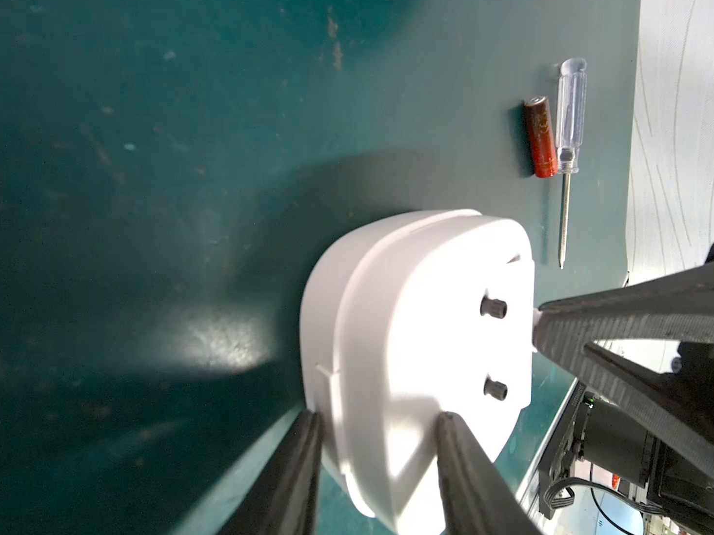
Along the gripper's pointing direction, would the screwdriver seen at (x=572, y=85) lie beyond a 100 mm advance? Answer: yes
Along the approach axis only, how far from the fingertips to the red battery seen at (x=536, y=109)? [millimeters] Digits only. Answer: 143
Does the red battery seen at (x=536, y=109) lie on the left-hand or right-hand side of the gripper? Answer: right
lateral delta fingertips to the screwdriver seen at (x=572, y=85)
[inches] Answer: right: 5.3
